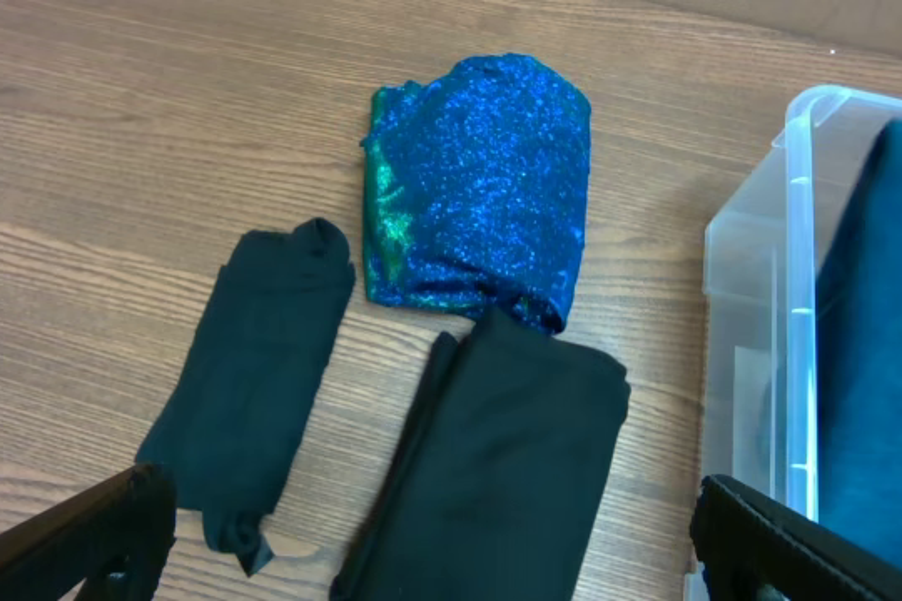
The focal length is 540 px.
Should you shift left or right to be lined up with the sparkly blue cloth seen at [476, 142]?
right
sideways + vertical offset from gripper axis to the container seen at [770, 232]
21.3 cm to the right / 3.8 cm down
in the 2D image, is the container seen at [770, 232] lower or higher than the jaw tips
higher
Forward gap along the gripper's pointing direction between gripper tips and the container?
about 25.3 cm
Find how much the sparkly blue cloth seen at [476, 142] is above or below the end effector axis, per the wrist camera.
0.5 cm up
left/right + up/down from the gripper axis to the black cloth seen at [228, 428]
13.3 cm to the left / 15.6 cm down
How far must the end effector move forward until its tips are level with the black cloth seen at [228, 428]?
about 20.9 cm
